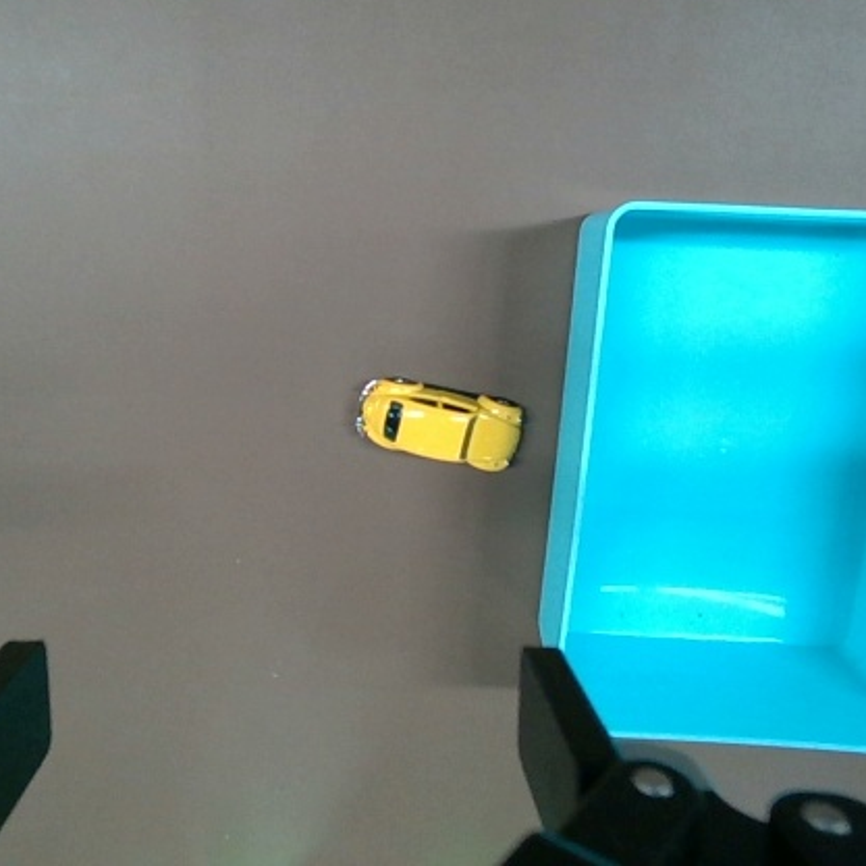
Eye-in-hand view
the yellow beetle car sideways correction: 7.8 cm right.
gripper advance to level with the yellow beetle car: 35.2 cm.
